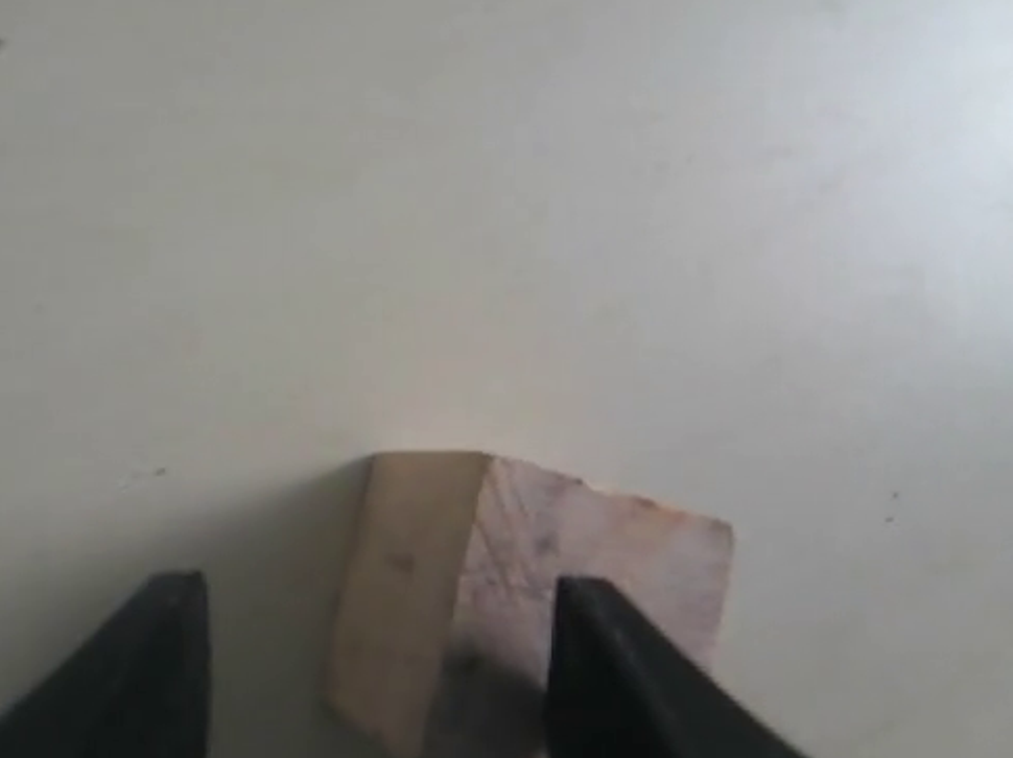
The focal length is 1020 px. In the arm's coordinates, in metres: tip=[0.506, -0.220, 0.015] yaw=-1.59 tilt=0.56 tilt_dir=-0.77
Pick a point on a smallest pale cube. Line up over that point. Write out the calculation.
Smallest pale cube: pixel (468, 535)
Spot straight below the gripper: (289, 599)
Error right in the image ≈ 0.011 m
Error up in the image ≈ 0.013 m
Image right, in the arm's axes = (cos(yaw), sin(yaw)) = (cos(-1.59), sin(-1.59)) = (-0.019, -1.000)
Image up, in the arm's axes = (-sin(yaw), cos(yaw)) = (1.000, -0.019)
Move = error right × image right + error up × image up = 0.011 × (-0.019, -1.000) + 0.013 × (1.000, -0.019) = (0.013, -0.011) m
Goal = tip + move = (0.506, -0.220) + (0.013, -0.011) = (0.519, -0.231) m
Length of the move = √(0.013² + (-0.011)²) = 0.017 m
Already lined up (within 0.02 m)? 0.017 < 0.02, so yes
